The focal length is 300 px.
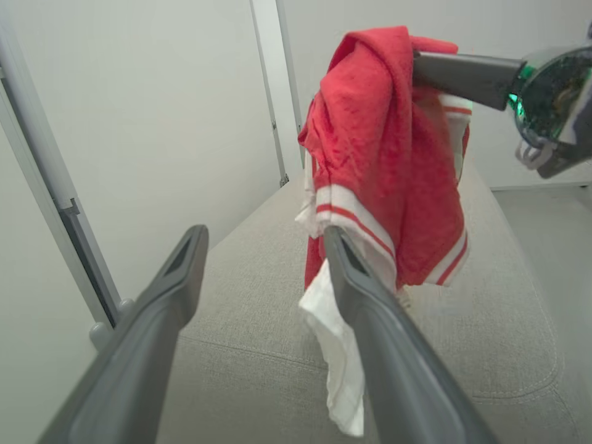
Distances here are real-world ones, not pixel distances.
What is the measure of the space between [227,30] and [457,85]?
1.188m

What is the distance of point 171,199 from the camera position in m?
0.841

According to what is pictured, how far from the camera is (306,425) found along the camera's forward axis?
0.334 m

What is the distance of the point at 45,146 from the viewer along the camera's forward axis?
524 mm

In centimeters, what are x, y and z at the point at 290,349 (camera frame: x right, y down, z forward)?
(-0.6, 14.8, 35.3)

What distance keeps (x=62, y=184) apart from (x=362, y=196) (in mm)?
638

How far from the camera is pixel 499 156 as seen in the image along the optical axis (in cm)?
125.4

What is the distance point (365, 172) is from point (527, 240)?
1.235m

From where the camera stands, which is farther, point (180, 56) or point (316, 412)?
point (180, 56)

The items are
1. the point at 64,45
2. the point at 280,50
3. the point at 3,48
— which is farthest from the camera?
the point at 280,50

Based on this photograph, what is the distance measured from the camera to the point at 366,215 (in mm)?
166

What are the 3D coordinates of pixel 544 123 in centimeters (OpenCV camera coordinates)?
(11.5, -4.6, 14.2)

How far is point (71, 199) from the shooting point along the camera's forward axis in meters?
0.573

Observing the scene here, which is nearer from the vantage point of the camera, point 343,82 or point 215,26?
point 343,82

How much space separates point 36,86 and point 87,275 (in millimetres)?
382

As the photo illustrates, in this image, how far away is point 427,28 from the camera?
42.53 inches

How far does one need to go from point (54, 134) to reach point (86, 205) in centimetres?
15.2

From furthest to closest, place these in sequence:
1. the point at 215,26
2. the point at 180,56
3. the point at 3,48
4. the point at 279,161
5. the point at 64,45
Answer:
the point at 279,161, the point at 215,26, the point at 180,56, the point at 64,45, the point at 3,48

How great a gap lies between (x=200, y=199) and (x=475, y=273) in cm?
79.0

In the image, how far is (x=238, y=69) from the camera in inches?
45.99

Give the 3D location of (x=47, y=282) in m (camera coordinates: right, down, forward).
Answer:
(-0.467, 0.115, 0.530)

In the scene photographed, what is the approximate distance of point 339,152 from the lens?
159mm
